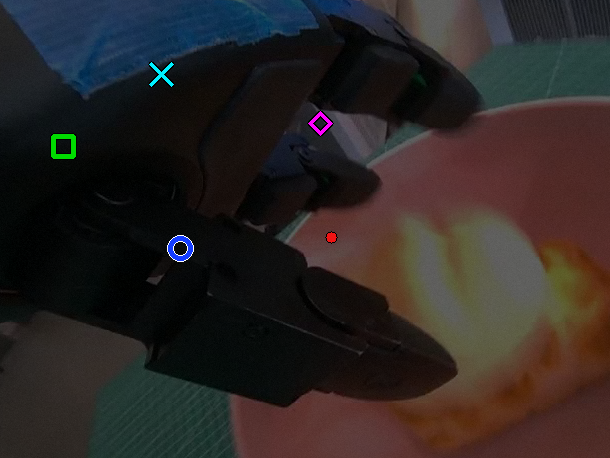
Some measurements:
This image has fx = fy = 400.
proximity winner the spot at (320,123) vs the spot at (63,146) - the spot at (63,146)
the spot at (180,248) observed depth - 7.3 centimeters
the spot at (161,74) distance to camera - 6.5 centimeters
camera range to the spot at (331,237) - 22.2 centimeters
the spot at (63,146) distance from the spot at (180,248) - 2.5 centimeters
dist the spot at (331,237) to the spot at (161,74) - 16.4 centimeters
